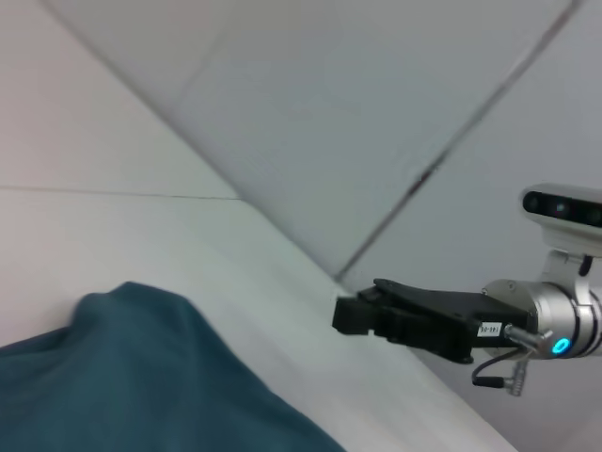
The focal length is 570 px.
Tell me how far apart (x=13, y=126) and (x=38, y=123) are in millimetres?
44

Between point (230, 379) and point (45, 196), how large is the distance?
0.23 m

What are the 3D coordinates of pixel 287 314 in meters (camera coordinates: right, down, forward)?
(-0.008, 0.092, 0.618)

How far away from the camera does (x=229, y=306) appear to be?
21.52 inches

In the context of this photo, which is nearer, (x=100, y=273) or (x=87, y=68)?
(x=100, y=273)

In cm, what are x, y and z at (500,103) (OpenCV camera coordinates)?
(26.8, -16.5, 75.2)

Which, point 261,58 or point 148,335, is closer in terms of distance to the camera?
point 148,335

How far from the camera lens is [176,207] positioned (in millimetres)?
661

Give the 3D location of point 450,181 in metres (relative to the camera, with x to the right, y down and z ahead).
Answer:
(0.211, -0.066, 0.781)

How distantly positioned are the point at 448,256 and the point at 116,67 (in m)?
0.61

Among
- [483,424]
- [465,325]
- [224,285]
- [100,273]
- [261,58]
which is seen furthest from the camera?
[261,58]

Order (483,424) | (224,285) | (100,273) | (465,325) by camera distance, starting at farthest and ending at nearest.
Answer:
(483,424) > (224,285) > (100,273) > (465,325)

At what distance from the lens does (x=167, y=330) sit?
429 millimetres

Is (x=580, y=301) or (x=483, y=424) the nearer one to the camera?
(x=580, y=301)

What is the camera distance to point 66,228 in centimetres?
47.2

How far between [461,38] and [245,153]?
1.136 feet

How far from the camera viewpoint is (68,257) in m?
0.44

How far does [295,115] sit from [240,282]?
0.33 metres

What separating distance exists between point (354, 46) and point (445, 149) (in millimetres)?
193

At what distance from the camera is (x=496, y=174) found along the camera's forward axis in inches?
30.00

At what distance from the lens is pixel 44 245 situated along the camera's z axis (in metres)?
0.43

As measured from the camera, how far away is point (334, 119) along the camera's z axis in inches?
32.54

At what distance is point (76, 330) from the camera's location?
375 millimetres
